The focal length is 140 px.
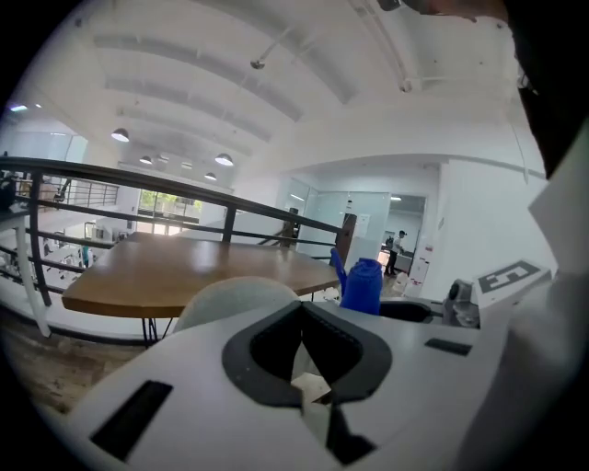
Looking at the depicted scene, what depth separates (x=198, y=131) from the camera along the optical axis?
3.50 m

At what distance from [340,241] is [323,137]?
7.042ft

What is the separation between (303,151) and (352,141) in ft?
3.95

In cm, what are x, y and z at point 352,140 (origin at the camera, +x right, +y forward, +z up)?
(93.8, 196.6, 157.8)

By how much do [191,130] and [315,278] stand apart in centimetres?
599.0

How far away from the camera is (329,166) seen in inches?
99.90

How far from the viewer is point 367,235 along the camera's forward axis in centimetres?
353.7

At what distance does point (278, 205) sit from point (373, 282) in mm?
3916

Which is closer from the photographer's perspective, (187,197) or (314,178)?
(187,197)

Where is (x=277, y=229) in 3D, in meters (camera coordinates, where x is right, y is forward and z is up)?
(-0.400, 2.890, 0.110)

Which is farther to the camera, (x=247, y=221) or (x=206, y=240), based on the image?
(x=247, y=221)

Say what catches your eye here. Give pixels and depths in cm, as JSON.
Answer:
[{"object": "blue tuft", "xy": [362, 286], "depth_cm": 11.6}]

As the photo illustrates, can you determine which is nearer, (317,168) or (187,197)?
(187,197)

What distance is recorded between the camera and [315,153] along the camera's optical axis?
2573mm

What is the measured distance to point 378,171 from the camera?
10.773 feet

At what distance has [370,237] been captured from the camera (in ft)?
11.42

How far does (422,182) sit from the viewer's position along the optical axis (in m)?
2.53

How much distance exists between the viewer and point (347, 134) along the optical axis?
2060 mm
